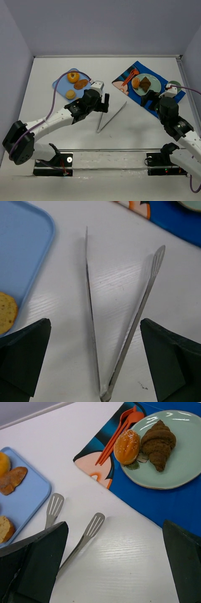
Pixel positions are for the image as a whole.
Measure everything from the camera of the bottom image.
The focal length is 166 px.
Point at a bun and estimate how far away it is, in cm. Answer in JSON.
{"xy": [127, 445], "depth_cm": 33.8}
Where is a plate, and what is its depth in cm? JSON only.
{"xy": [191, 448], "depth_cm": 34.0}
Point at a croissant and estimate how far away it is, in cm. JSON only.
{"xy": [157, 442], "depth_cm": 32.6}
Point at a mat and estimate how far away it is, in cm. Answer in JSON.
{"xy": [186, 511], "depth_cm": 31.0}
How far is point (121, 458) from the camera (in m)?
0.345
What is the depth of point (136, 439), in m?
0.345
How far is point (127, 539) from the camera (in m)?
0.333
